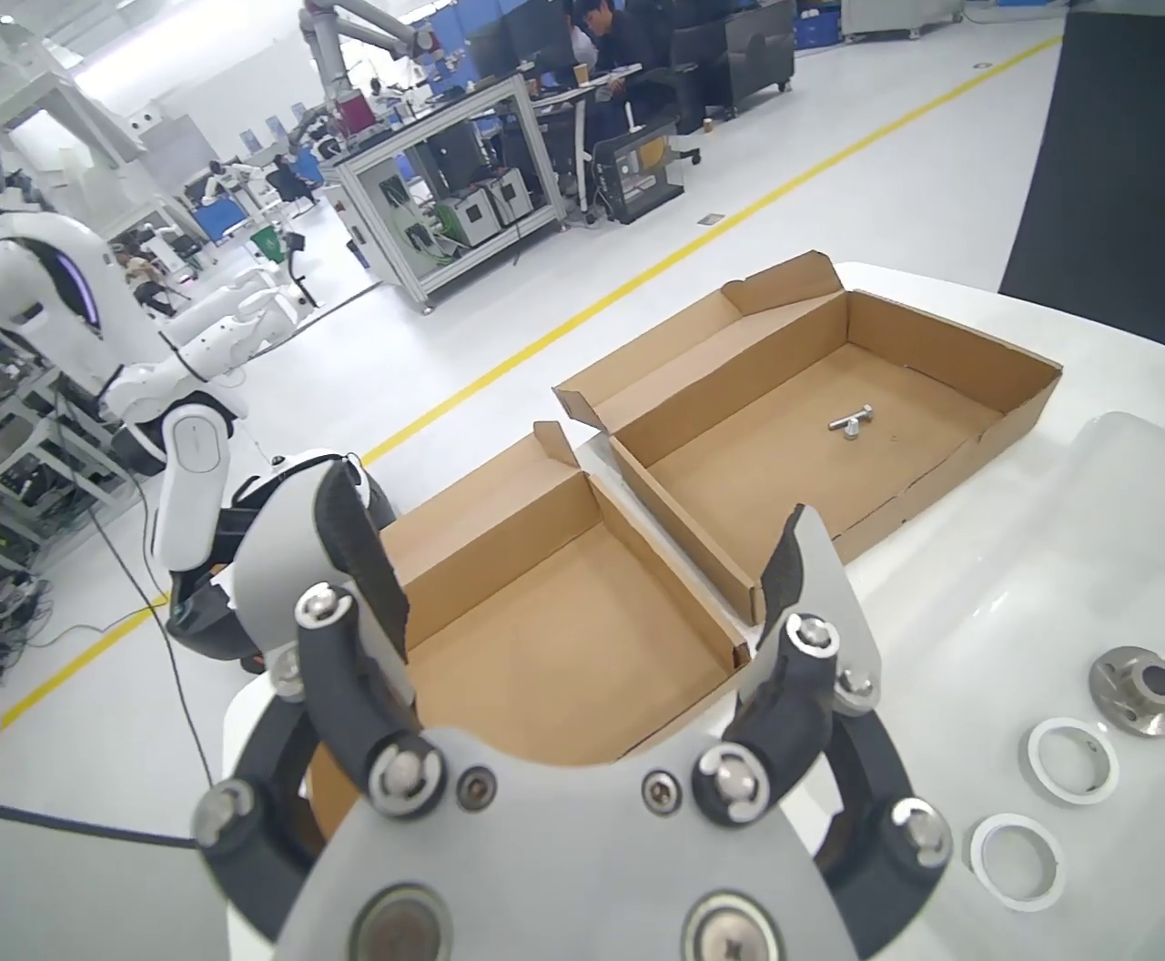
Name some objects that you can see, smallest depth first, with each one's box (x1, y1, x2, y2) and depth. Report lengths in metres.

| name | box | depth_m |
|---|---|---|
| silver metal bolt | [714, 756, 757, 803] | 0.057 |
| silver metal bolt | [891, 798, 953, 868] | 0.059 |
| silver metal bolt | [642, 771, 681, 816] | 0.059 |
| silver metal bolt | [192, 778, 255, 848] | 0.060 |
| silver metal bolt | [839, 669, 874, 696] | 0.078 |
| silver metal bolt | [797, 616, 832, 648] | 0.081 |
| brown cardboard box | [309, 421, 748, 836] | 0.401 |
| brown cardboard box | [555, 252, 1060, 623] | 0.489 |
| blue plastic crate | [795, 9, 842, 49] | 3.962 |

